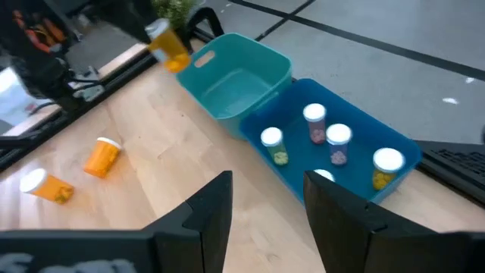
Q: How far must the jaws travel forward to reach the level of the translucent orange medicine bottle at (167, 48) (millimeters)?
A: Around 273 millimeters forward.
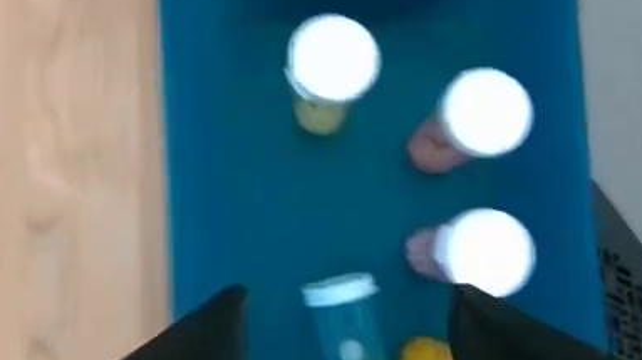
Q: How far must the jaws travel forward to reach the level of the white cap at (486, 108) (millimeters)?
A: Around 67 millimeters forward.
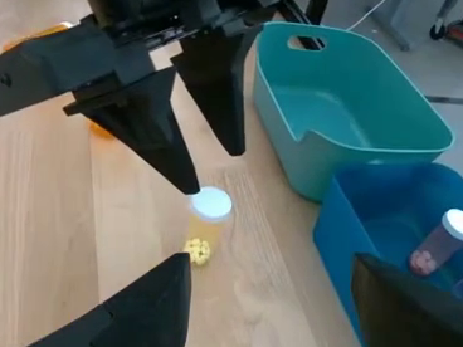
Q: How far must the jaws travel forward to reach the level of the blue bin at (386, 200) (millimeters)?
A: Around 242 millimeters forward.
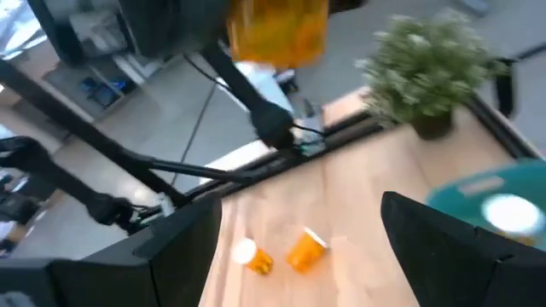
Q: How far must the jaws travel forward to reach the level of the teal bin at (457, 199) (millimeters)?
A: Around 222 millimeters forward.
